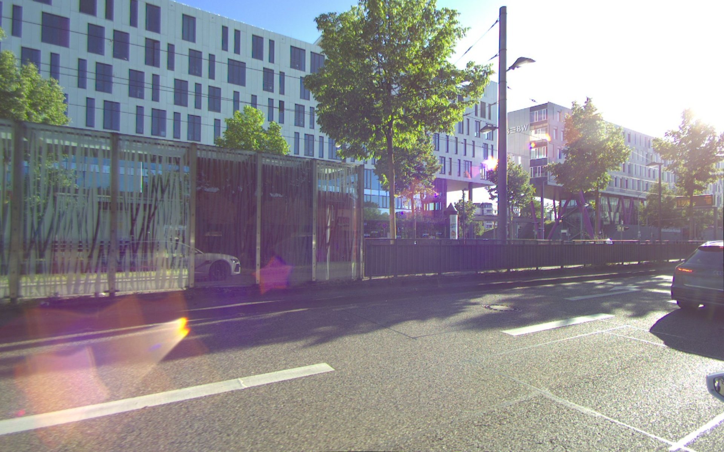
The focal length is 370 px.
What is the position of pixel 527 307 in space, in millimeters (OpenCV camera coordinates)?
(3266, 1524, 7447)

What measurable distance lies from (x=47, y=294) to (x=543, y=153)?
8225cm

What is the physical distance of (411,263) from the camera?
371 inches

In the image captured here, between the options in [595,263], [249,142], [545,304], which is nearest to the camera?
[545,304]

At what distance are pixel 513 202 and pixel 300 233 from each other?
84.7 ft

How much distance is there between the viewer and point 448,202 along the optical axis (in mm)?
42627

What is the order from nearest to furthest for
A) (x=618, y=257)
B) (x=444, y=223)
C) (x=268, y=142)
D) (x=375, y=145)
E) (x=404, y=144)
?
(x=404, y=144) < (x=375, y=145) < (x=618, y=257) < (x=268, y=142) < (x=444, y=223)

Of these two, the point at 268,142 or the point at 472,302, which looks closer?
the point at 472,302

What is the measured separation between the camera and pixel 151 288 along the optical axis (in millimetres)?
6681

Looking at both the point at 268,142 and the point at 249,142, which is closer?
the point at 249,142

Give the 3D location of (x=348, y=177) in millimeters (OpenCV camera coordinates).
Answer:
(-386, -1134, 8596)

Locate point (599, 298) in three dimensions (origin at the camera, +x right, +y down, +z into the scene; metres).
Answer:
(5.59, 1.59, 8.82)

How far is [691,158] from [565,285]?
14.6 m

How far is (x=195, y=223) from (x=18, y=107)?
502 inches

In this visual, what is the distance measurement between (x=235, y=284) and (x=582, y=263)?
12508 millimetres

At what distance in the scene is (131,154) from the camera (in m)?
7.70

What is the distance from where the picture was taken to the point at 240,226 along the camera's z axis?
7342 mm

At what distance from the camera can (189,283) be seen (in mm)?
6786

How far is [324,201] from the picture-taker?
836 centimetres

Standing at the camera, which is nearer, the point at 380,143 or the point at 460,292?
the point at 460,292

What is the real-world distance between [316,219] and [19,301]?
5.04m

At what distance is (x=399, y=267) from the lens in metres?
9.23

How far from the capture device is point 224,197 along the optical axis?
23.7 feet
